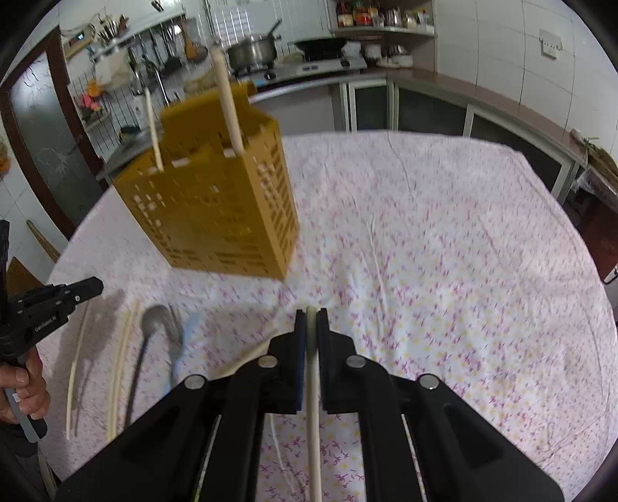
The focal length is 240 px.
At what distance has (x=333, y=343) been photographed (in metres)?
0.091

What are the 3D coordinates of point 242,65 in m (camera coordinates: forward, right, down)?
(0.851, -0.324, -0.909)

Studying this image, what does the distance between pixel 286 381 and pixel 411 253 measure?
19.1cm

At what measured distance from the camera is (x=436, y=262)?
0.211 metres

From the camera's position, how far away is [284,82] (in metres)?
0.902

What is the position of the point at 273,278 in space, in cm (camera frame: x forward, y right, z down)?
(22.8, -3.5, 2.4)

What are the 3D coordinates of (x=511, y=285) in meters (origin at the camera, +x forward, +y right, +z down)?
(0.175, 0.204, 0.032)

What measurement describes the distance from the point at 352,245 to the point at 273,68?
42.71 inches

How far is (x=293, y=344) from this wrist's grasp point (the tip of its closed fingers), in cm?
4.0

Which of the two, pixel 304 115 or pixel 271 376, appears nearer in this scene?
pixel 271 376

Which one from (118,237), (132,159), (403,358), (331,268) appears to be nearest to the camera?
(403,358)

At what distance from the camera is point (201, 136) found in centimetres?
19.8

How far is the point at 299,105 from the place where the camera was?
1.000m

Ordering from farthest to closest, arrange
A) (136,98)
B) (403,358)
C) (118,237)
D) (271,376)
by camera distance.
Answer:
(136,98), (118,237), (403,358), (271,376)

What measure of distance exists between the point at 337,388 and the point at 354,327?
0.120 m

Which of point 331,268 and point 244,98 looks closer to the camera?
point 244,98

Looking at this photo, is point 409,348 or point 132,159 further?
point 132,159

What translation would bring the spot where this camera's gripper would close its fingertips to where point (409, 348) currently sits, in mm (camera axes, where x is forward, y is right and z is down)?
(36, 78, 39)

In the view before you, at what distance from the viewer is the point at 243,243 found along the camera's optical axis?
19.5cm

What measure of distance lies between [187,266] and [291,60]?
1.475 m

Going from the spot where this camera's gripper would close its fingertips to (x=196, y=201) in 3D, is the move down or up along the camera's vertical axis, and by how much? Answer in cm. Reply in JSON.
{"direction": "up", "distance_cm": 7.7}

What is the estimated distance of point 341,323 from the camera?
0.620ft

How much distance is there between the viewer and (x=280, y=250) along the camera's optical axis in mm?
210

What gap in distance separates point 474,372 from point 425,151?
1.139 feet

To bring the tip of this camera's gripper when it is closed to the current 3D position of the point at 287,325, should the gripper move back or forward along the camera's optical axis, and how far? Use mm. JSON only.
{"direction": "forward", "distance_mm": 66}

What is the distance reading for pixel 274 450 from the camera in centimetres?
12.8

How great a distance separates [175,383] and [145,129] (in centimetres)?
139.1
